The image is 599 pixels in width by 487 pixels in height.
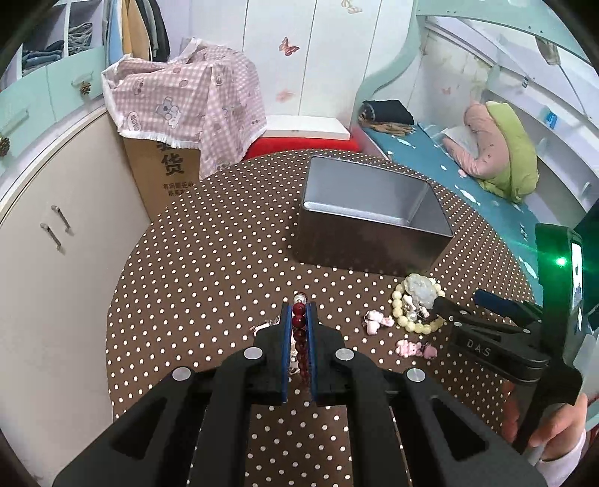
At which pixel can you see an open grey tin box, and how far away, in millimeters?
(374, 221), 183 millimeters

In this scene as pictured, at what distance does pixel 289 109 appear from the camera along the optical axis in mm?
1387

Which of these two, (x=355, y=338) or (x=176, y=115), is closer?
(x=355, y=338)

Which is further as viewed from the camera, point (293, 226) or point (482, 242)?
point (482, 242)

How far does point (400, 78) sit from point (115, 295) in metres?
1.875

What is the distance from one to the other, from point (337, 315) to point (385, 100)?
1642mm

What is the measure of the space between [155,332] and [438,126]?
210.7 centimetres

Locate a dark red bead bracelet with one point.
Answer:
(300, 330)

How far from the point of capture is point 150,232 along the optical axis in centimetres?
23.8

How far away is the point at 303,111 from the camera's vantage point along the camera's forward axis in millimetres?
1416

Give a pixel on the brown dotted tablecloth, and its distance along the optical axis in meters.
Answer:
(210, 285), 0.206 meters

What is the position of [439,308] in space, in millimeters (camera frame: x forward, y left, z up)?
(193, -136, -57)

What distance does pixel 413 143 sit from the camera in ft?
4.122

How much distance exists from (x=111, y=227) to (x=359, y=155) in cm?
94.2

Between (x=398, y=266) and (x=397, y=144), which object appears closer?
(x=398, y=266)

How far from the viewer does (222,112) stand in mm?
668

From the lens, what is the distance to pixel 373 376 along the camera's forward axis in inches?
2.62

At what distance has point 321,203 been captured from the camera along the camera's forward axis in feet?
0.946

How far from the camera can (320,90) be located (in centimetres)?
130.1

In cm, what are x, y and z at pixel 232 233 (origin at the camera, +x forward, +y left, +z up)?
(25.0, 7.6, 2.0)
